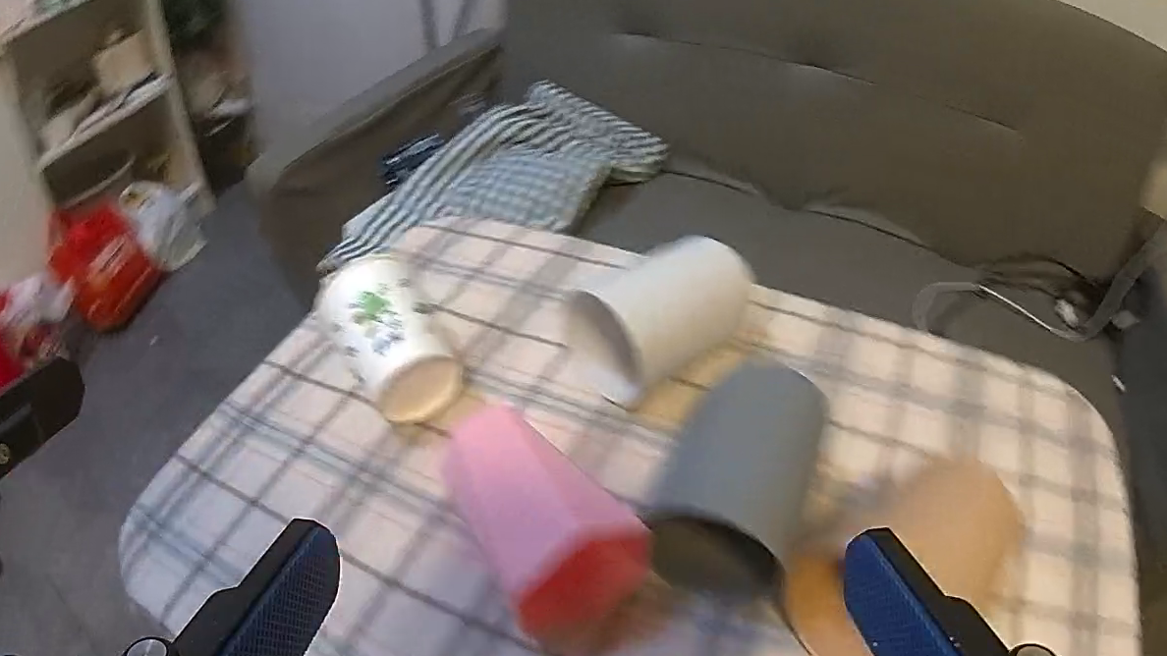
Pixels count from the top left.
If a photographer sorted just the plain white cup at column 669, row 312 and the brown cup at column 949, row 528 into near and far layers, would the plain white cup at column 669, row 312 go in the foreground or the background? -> the background
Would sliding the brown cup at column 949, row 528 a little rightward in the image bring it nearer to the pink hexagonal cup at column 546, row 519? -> no
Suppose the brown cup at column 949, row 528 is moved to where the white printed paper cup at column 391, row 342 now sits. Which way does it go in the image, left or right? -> left
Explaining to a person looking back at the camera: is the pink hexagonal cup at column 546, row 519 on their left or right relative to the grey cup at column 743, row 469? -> right
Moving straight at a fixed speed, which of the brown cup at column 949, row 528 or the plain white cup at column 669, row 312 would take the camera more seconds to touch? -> the plain white cup
